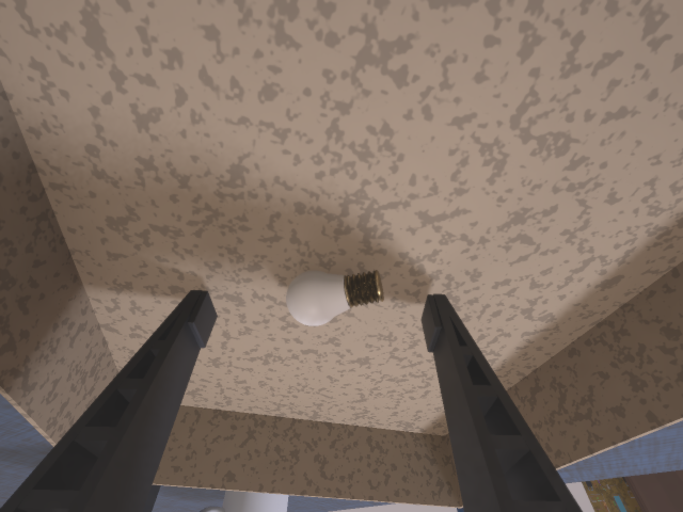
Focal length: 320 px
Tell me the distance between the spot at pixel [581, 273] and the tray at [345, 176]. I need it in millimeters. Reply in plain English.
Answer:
The estimated distance from the tray at [345, 176] to the spot at pixel [581, 273] is 99 millimeters.
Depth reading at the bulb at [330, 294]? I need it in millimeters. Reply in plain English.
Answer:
The distance from the camera to the bulb at [330, 294] comes out to 110 millimeters.
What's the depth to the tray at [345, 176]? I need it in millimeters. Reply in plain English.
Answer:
The tray at [345, 176] sits 97 millimeters from the camera.
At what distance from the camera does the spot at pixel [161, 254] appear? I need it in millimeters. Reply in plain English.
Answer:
In this image, the depth of the spot at pixel [161, 254] is roughly 119 millimeters.
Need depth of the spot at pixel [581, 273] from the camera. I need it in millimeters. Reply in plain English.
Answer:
The distance from the camera to the spot at pixel [581, 273] is 123 millimeters.
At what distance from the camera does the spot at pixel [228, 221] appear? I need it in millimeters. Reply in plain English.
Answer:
Seen from the camera, the spot at pixel [228, 221] lies at a depth of 109 millimeters.
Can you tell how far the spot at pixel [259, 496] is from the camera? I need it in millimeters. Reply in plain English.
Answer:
The range from the camera to the spot at pixel [259, 496] is 334 millimeters.
